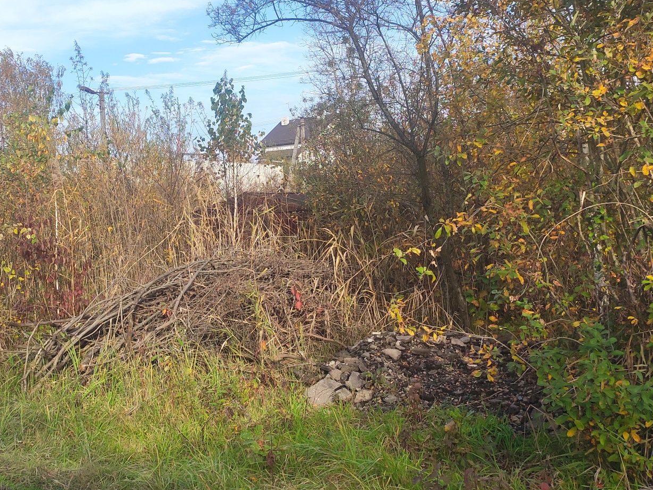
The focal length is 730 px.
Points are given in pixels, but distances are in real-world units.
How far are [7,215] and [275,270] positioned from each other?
301 centimetres

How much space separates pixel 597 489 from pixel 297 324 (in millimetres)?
3122

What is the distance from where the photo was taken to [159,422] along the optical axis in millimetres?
5315

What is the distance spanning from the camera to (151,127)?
9543mm

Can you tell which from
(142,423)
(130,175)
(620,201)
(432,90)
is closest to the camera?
(620,201)

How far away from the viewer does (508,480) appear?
4272mm

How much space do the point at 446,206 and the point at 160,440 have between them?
3820mm

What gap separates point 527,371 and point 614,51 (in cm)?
234

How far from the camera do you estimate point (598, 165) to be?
456 cm

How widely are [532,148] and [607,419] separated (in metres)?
1.96

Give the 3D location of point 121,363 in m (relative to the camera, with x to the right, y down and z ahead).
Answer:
(-1.74, 1.01, 6.02)

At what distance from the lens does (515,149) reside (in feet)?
17.1

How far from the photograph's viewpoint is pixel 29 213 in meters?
7.44

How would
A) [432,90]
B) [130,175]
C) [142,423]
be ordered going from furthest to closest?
[130,175] > [432,90] > [142,423]

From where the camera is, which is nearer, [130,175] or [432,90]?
[432,90]

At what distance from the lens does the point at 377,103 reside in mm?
7556

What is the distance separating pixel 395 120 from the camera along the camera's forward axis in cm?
744

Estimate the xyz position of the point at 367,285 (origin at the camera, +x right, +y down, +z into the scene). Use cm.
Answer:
(42, 42, 769)

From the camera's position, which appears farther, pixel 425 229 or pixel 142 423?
pixel 425 229

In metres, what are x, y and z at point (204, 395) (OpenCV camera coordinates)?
(-0.95, 1.18, 5.63)

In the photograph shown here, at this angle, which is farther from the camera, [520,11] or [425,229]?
[425,229]

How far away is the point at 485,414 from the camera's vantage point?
5.06 m

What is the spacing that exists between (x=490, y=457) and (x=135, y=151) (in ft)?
20.2
